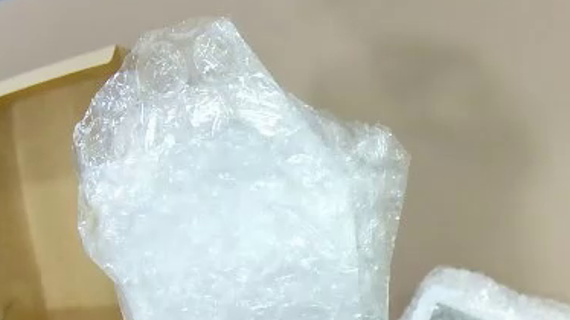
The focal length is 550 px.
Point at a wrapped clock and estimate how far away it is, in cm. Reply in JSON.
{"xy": [247, 284], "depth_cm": 10.6}
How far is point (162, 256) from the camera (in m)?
0.106
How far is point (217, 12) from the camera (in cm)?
48.5
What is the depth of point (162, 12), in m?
0.497
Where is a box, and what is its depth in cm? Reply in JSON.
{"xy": [3, 221], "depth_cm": 51.1}
